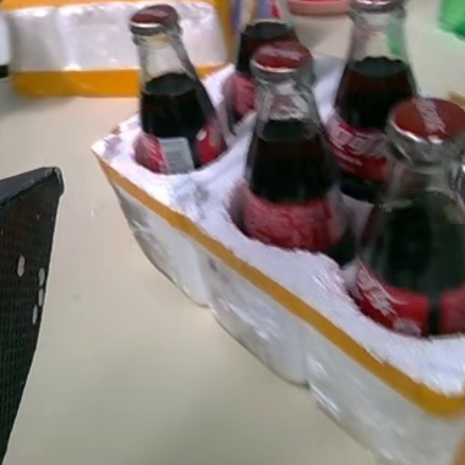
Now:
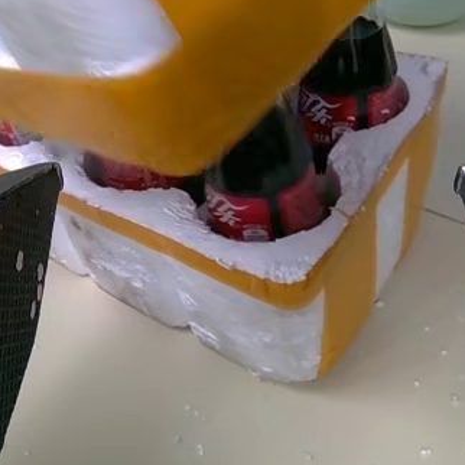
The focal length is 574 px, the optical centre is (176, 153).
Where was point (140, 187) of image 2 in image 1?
[287, 245]
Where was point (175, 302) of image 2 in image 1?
[300, 362]
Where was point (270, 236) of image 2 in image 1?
[423, 333]
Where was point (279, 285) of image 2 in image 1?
[435, 394]
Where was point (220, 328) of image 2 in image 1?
[346, 404]
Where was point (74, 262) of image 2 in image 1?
[197, 293]
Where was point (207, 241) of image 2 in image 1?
[357, 324]
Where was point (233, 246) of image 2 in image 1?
[385, 337]
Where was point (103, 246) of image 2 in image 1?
[236, 292]
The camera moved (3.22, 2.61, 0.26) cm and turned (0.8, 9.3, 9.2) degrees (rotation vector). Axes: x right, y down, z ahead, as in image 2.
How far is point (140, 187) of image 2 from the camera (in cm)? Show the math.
In image 1: (287, 245)
Lens distortion: small
Corrected for the turn = (287, 245) rotated by (-0.8, -9.3, -9.2) degrees = (207, 240)
Disparity in x = 207 - 140 = 67 px
Pixels from centre = 207 - 176 = 31 px
Depth = (focal length · move right - pixels from centre · move ahead) / disparity = (574 · 3.22 - 31 · 0.26) / 67 = (1848.28 - 8.06) / 67 = 1840.22 / 67 = 27.5 cm
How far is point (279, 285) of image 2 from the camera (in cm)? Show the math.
In image 1: (435, 394)
Lens distortion: small
Corrected for the turn = (435, 394) rotated by (-0.8, -9.3, -9.2) degrees = (364, 353)
Disparity in x = 364 - 279 = 85 px
Pixels from centre = 364 - 176 = 188 px
Depth = (focal length · move right - pixels from centre · move ahead) / disparity = (574 · 3.22 - 188 · 0.26) / 85 = (1848.28 - 48.88) / 85 = 1799.4 / 85 = 21.2 cm
